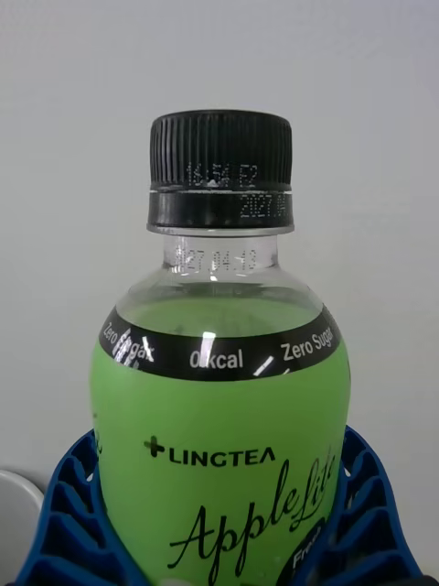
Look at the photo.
I want to know how far the surface at <97, 214> is from the camera.
Roughly 0.20 m
What's the depth of the surface at <26, 241> in this frame?
Roughly 0.21 m
Please determine how far apart the surface at <118, 192> and the surface at <26, 241> are.
Roughly 0.06 m
